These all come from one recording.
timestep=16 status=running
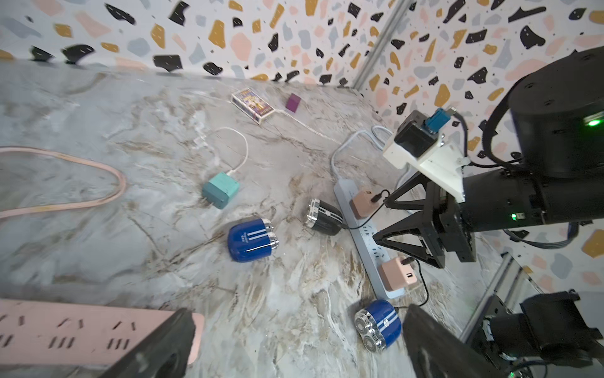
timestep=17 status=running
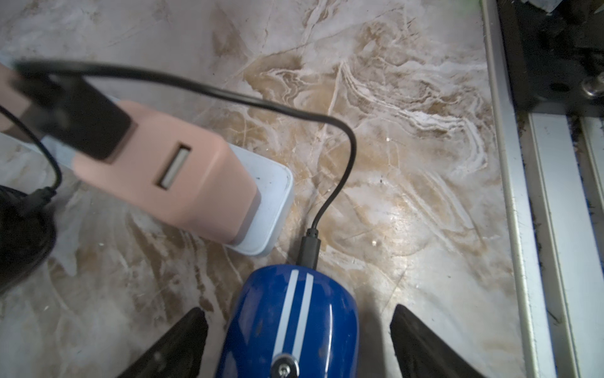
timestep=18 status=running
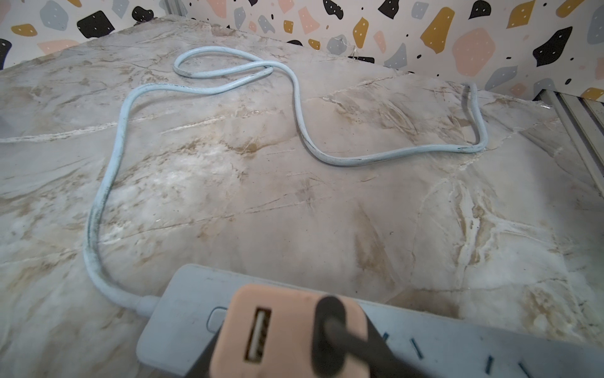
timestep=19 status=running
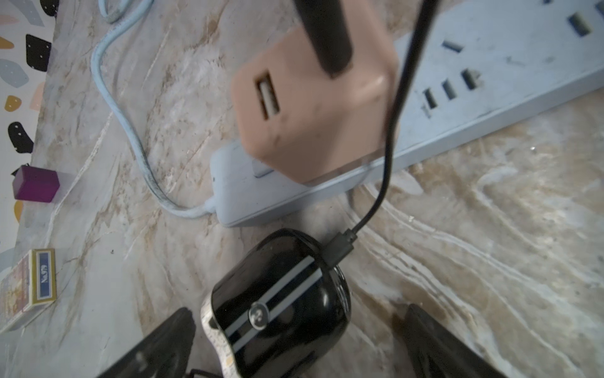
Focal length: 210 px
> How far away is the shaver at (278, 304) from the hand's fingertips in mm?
approx. 15mm
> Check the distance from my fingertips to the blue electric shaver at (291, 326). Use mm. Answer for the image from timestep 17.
approx. 21mm
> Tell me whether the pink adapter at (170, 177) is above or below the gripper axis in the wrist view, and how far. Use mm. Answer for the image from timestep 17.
68mm up
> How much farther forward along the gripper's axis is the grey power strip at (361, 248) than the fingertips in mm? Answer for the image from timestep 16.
approx. 249mm
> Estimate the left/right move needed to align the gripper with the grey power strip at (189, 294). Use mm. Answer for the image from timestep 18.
55mm to the left
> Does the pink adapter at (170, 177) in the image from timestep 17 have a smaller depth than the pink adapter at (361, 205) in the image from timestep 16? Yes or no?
yes
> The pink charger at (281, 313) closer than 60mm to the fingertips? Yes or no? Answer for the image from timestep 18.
yes
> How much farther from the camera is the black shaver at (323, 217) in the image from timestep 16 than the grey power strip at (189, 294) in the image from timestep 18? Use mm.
264mm
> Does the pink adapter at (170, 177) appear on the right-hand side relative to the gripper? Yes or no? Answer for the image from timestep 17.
no
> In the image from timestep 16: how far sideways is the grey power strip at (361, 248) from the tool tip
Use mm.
117mm to the right
